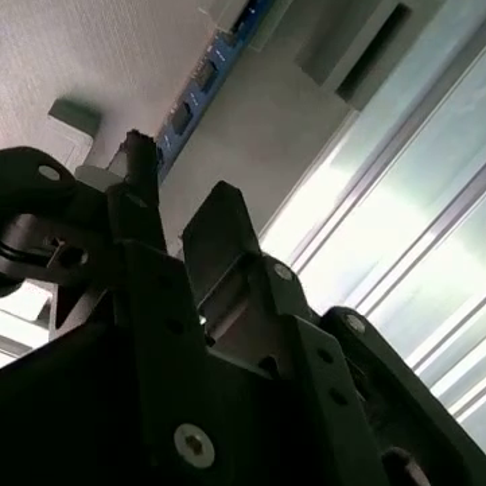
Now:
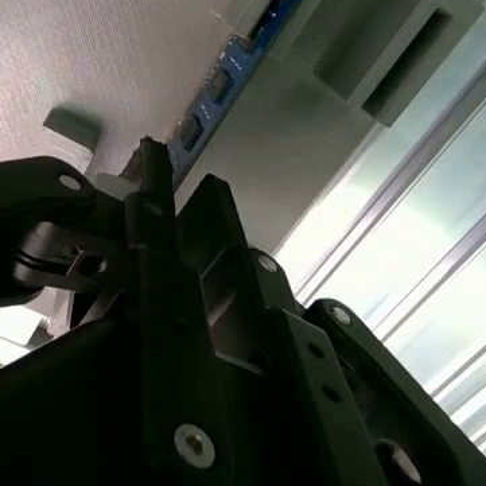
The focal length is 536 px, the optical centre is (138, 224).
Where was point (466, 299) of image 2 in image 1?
[444, 273]
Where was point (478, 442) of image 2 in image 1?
[461, 410]
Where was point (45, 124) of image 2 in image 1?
[50, 113]
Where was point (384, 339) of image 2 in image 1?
[368, 313]
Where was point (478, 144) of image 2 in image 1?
[449, 127]
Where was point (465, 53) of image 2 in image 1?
[433, 43]
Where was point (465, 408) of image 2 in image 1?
[447, 378]
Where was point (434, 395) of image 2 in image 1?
[417, 365]
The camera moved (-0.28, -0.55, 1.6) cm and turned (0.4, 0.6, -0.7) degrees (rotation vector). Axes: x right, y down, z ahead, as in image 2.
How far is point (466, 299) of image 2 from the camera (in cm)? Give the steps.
Same point in image 1: (444, 273)
Lens distortion: small
With the camera's turn undone = (444, 273) rotated by (-0.4, -0.6, 0.7) degrees = (436, 280)
Disparity in x = 436 - 466 = -30 px
Pixels from centre = 436 - 138 = 298 px
Depth = (focal length × move right - pixels from centre × move ahead) / disparity = (536 × (-0.28) - 298 × 1.6) / (-30) = (-150.08 - 476.8) / (-30) = -626.88 / (-30) = 20.9 cm
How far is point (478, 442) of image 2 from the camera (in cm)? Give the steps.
Same point in image 1: (461, 410)
Lens distortion: too large to triangulate
Depth by eye ≈ 24.3 cm
